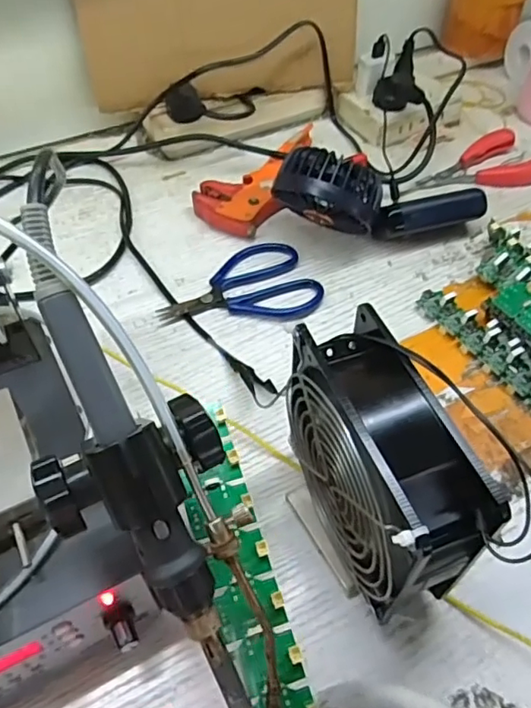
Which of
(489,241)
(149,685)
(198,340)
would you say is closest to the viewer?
(149,685)

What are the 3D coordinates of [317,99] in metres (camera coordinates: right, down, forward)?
(0.055, -0.267, 0.602)

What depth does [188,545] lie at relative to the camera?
0.198 meters

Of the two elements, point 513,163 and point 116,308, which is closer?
point 116,308

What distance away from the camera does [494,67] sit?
691 millimetres

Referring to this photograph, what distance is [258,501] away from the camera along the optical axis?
0.349 m

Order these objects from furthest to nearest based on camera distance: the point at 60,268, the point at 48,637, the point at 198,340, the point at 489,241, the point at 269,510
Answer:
the point at 489,241 > the point at 198,340 > the point at 269,510 > the point at 48,637 > the point at 60,268

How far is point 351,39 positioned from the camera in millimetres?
564

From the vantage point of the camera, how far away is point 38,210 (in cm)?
19.4

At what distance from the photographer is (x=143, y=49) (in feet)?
1.772

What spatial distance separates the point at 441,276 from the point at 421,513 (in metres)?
0.262

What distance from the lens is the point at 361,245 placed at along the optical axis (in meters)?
0.500

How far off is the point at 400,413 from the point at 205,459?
8.5cm

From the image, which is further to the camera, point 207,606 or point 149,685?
point 149,685

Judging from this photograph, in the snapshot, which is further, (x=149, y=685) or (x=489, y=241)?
(x=489, y=241)

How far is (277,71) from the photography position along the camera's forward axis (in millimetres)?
572

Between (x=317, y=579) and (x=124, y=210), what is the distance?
363mm

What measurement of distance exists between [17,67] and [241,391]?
380mm

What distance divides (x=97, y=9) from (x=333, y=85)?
0.239m

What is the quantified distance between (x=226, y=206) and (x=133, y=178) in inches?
4.55

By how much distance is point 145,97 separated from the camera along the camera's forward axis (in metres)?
0.563

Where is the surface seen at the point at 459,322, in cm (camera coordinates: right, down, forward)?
(14.6, -2.4, 43.0)

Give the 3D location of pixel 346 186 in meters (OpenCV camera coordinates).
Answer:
(0.060, -0.125, 0.427)
